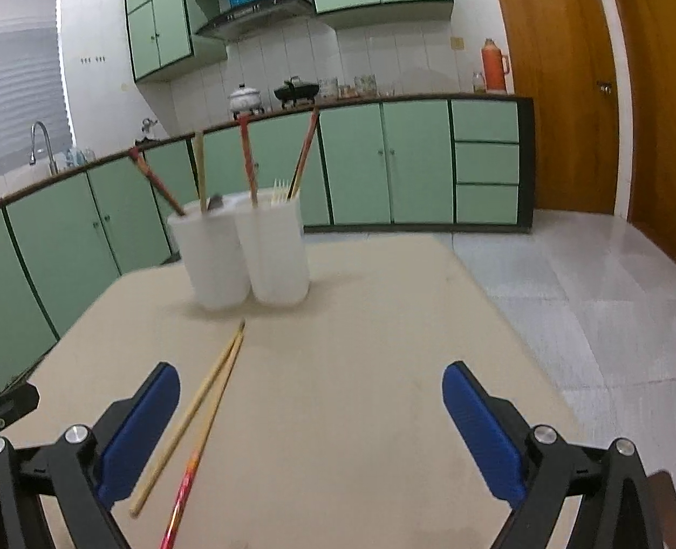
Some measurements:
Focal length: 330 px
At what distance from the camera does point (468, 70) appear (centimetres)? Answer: 172 cm
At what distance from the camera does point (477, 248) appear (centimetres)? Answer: 157 cm
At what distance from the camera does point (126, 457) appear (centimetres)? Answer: 6 cm
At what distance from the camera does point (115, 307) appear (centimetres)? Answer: 41 cm
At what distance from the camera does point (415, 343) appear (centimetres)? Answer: 29 cm
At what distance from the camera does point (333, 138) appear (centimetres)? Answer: 171 cm
